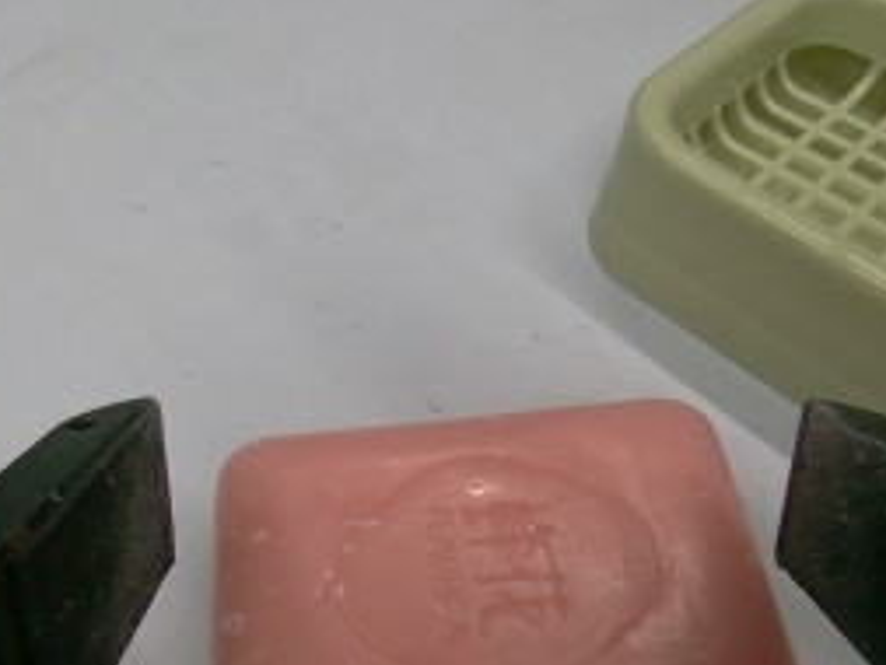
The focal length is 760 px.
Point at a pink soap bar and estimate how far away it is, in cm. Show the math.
Pixel: (502, 631)
Opposite edges: (216, 638), (762, 572)
Apparent size = sqrt((762 - 216)^2 + (638 - 572)^2) = 550 px
True size ≈ 7.4 cm
Depth = focal length * true size / apparent size = 760 * 7.4 / 550 = 10.2 cm
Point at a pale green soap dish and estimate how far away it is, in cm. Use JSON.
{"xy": [873, 211], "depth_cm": 15.6}
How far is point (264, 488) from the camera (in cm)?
11.1
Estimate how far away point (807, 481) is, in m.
0.091
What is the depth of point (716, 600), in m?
0.102
